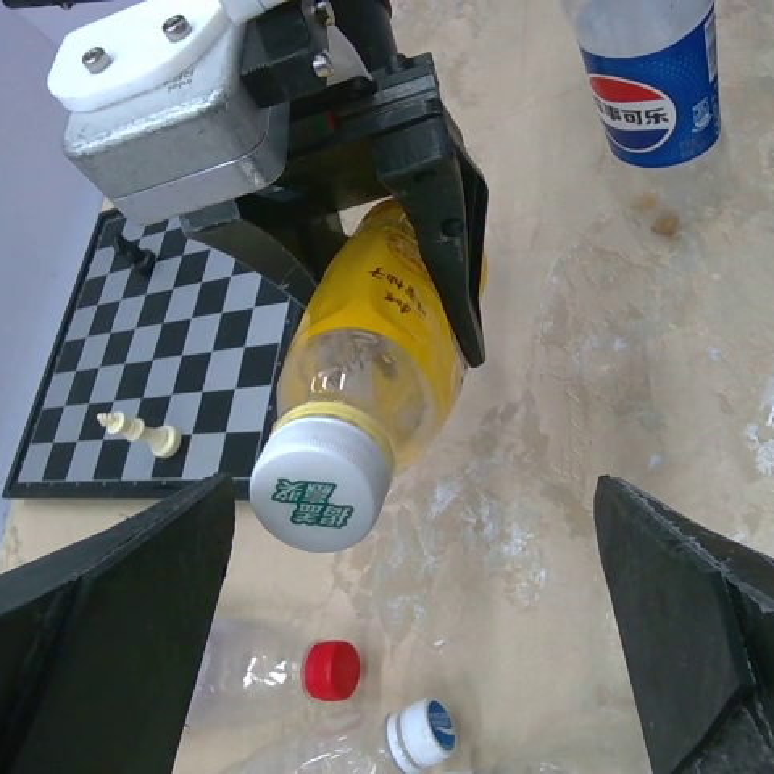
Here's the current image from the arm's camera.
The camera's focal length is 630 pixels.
how wide would u say the white cap seen at (x=320, y=479) is
Answer in centimeters.
Answer: 2.9 centimetres
Determine the distance from the yellow bottle seen at (x=370, y=382) to the white cap seen at (x=320, y=479). Answer in centimeters.
Answer: 3.6 centimetres
Which is farther away in this picture, the white cap seen at (x=320, y=479) or the yellow bottle seen at (x=370, y=382)?
Answer: The yellow bottle
